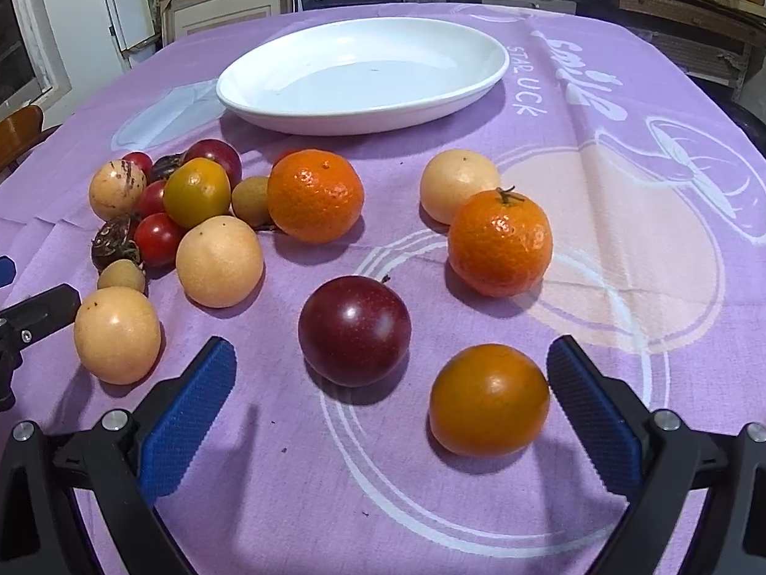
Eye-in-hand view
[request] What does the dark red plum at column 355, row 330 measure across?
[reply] Around 4.0 cm.
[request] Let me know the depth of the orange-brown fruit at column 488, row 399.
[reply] Around 10.1 cm.
